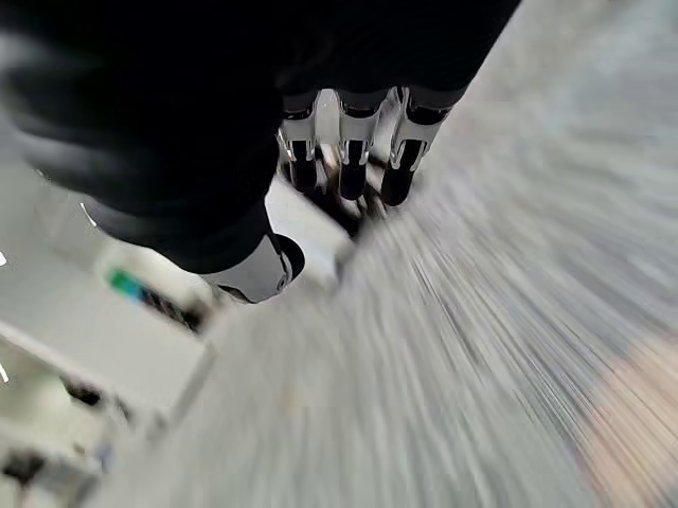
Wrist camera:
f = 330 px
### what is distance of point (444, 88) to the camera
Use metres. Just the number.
0.075

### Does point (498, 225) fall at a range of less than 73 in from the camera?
yes

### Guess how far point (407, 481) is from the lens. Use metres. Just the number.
0.799

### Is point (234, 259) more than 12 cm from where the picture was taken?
no

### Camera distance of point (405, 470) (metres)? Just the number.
0.822

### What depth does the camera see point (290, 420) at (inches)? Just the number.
54.8

